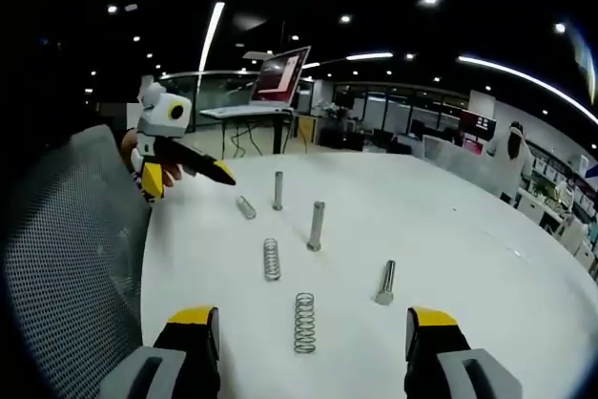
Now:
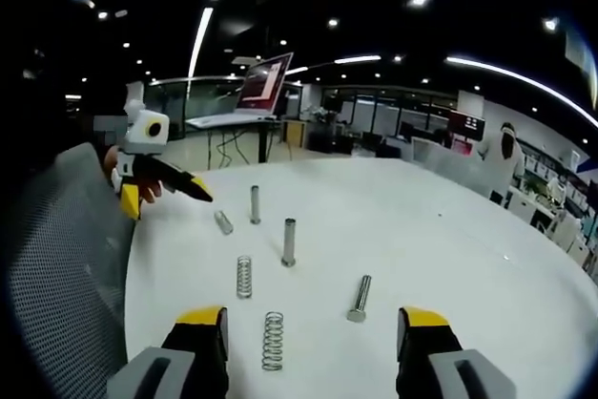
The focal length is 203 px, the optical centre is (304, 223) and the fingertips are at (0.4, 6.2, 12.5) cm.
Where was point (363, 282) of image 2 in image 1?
[388, 266]
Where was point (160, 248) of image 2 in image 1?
[179, 232]
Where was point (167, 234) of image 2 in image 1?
[186, 218]
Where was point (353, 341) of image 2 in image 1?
[379, 325]
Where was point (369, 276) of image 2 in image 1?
[393, 261]
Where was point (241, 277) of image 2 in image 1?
[268, 259]
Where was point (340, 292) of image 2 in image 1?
[365, 276]
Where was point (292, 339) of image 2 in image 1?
[324, 321]
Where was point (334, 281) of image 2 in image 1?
[359, 265]
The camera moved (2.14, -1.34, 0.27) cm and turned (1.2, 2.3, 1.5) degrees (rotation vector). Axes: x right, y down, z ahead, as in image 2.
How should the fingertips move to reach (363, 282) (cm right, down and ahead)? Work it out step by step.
In image 1: (388, 266)
Lens distortion: too large to triangulate
Depth: about 21.1 cm
Right of the camera: about 6.5 cm
Down from the camera: about 6.5 cm
From the fingertips = (right, down, depth) - fingertips = (6.5, 6.5, 21.1) - (0.4, 6.2, 12.5) = (6.1, 0.3, 8.6) cm
Between the fingers? no
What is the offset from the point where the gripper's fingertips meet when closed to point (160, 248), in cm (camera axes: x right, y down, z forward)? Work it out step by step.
In image 1: (179, 232)
Lens distortion: too large to triangulate
Depth: about 23.0 cm
Right of the camera: about -20.2 cm
Down from the camera: about 3.5 cm
From the fingertips = (right, down, depth) - fingertips = (-20.2, 3.5, 23.0) - (0.4, 6.2, 12.5) = (-20.6, -2.7, 10.5) cm
Between the fingers? no
